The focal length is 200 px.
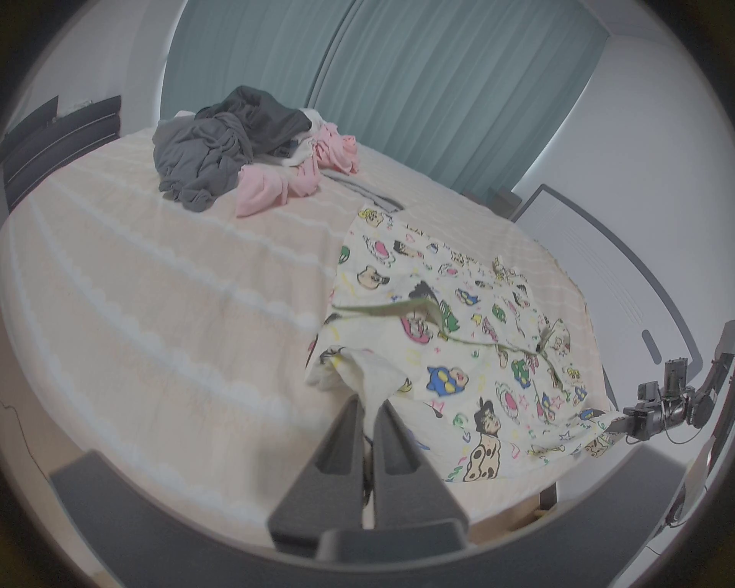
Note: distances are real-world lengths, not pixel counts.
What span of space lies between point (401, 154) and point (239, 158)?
4.469 ft

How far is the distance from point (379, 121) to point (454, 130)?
55.0 cm

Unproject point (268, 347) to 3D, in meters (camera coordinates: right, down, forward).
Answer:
(-0.078, 0.042, 0.145)

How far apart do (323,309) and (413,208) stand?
44.3cm

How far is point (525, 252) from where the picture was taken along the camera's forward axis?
26.84 inches

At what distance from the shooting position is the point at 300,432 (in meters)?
0.116

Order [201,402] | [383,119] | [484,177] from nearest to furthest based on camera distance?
[201,402], [383,119], [484,177]

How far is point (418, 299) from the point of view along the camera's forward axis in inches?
7.70

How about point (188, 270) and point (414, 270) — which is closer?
point (188, 270)

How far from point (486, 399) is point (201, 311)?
30.8 centimetres

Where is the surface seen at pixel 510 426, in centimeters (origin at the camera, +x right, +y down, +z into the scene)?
(18.1, 16.6, 18.5)

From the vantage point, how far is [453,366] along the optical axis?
20.3 cm

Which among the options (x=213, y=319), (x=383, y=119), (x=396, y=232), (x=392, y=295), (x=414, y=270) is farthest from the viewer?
(x=383, y=119)

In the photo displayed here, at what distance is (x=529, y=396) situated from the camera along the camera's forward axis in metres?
0.226

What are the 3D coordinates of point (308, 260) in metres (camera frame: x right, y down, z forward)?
(-0.067, -0.040, 0.225)

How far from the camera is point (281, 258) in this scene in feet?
0.693

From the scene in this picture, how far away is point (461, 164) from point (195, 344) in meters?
1.788

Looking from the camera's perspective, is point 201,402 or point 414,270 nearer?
point 201,402

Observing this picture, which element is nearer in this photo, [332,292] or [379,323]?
[379,323]

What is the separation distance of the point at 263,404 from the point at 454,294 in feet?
0.915

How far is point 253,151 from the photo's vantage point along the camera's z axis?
1.048ft

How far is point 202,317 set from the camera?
133 millimetres

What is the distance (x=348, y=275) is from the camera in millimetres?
227
